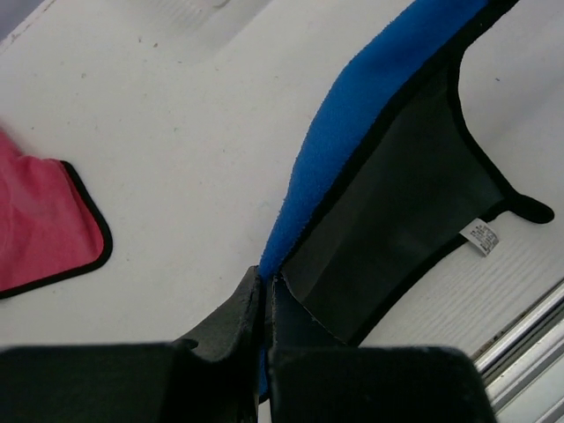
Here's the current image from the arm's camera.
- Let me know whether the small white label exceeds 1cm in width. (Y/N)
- Y
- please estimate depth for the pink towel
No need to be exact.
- The camera is 40cm from the pink towel.
